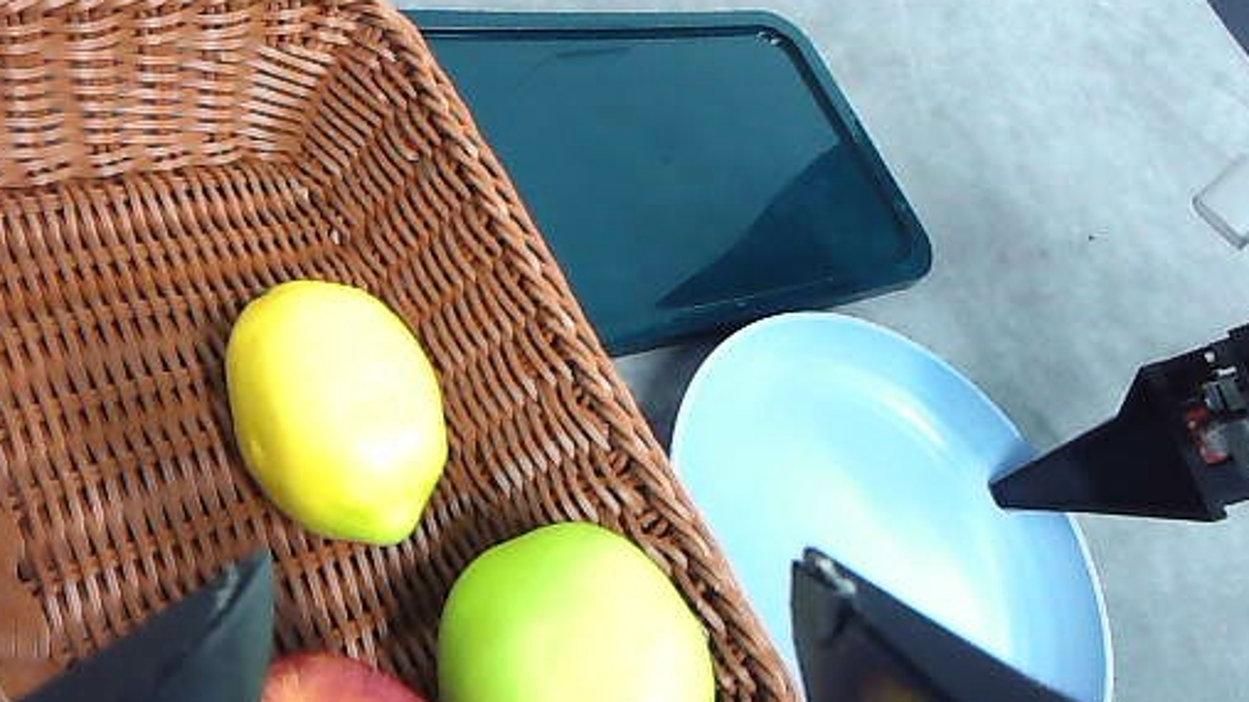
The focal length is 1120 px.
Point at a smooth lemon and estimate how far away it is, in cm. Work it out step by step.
Location: (338, 407)
Edge pixels: (336, 284), (336, 540)
Apparent size = 540 - 284 = 256 px
Actual size: about 7.0 cm
Depth = focal length * actual size / apparent size = 1120 * 7.0 / 256 = 30.6 cm
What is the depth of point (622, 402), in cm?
33.3
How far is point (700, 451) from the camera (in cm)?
41.9
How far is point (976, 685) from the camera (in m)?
0.086
